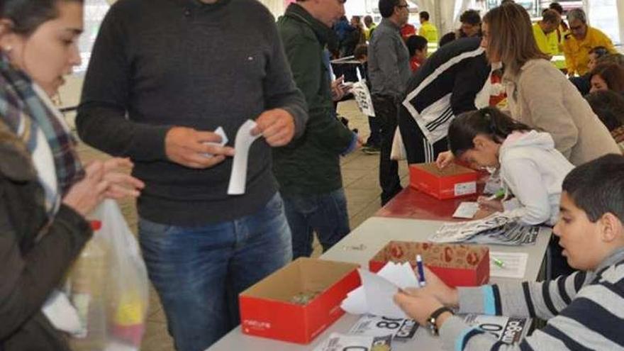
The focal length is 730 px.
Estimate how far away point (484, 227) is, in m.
2.357
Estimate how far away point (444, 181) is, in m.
2.992
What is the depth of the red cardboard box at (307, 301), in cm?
170.7
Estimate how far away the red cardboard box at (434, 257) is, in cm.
193.9
